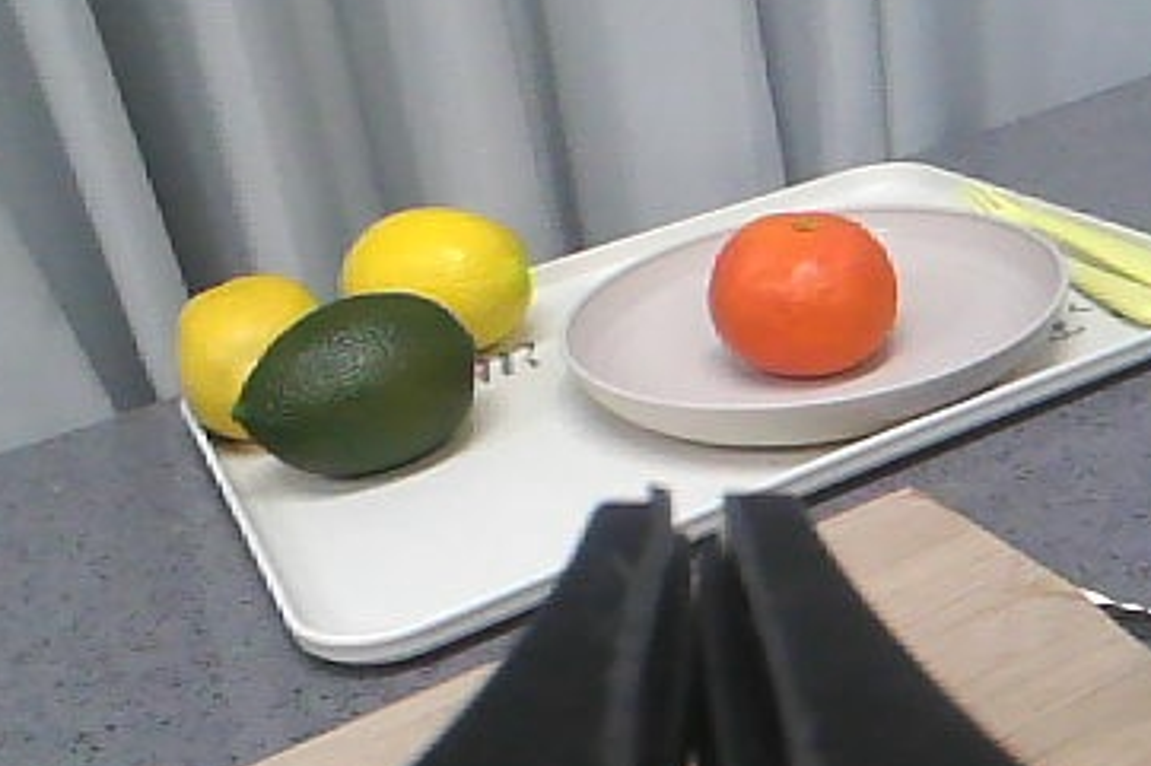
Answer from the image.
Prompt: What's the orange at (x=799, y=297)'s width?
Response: 2.7 inches

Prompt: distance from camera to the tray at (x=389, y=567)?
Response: 19.9 inches

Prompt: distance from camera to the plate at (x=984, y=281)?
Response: 25.0 inches

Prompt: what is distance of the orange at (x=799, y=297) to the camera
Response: 22.0 inches

